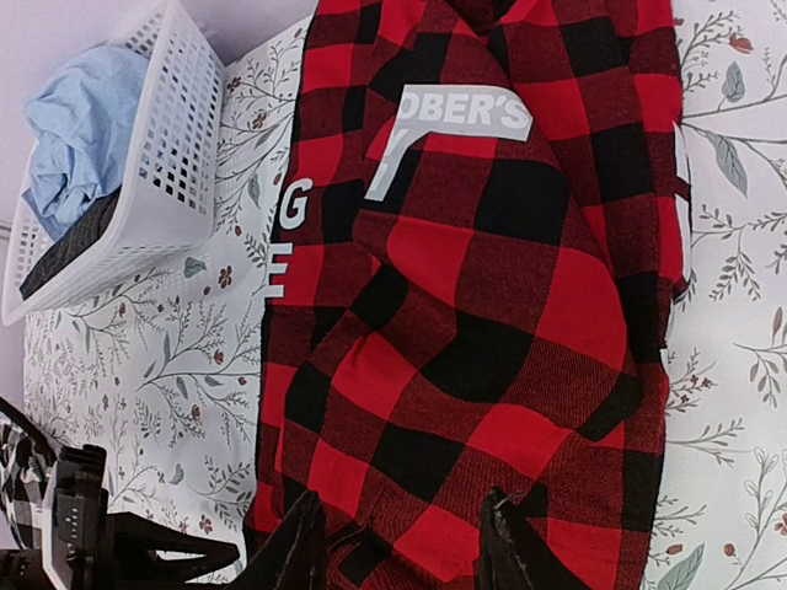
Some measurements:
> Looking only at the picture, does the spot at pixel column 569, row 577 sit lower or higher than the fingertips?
lower
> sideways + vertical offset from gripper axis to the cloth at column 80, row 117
left: 28.1 cm and up: 11.1 cm
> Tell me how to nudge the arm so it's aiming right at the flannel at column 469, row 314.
right: 3.0 cm and up: 0.5 cm
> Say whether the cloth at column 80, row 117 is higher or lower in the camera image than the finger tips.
higher
